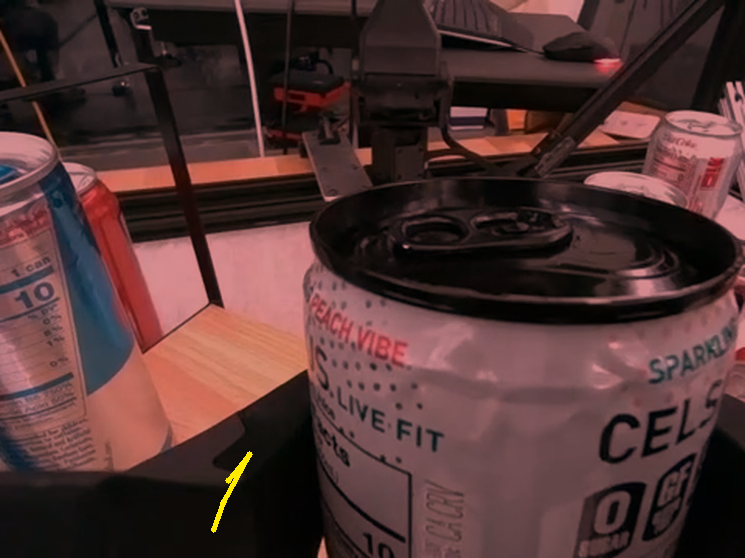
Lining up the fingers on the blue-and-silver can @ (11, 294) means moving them 119 mm left and 8 mm up.
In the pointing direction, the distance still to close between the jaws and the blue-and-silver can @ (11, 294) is 24 mm.
